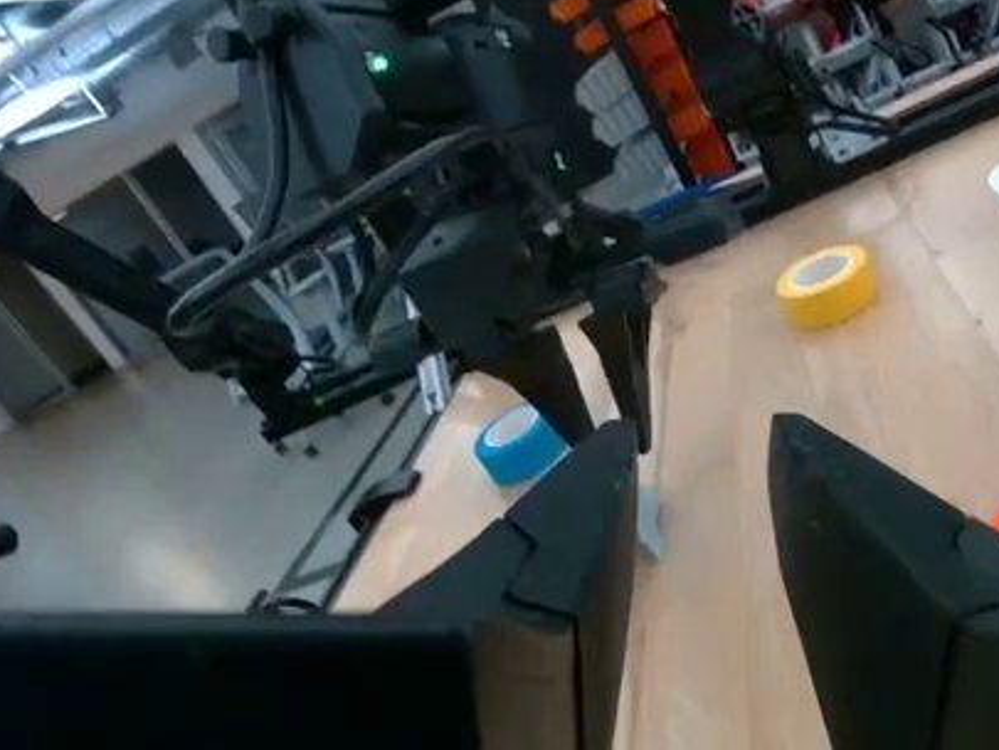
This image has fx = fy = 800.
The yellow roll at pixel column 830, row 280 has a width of 5.7 centimeters.
